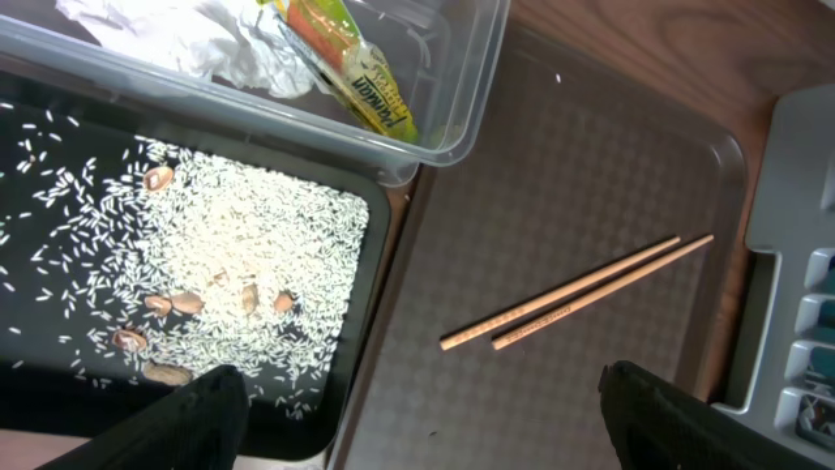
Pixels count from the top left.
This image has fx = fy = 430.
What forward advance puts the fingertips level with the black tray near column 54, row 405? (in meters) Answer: 0.114 meters
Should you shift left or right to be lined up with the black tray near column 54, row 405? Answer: Left
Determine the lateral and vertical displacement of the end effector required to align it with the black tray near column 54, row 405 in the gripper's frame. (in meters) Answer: Left by 0.224 meters / down by 0.134 meters
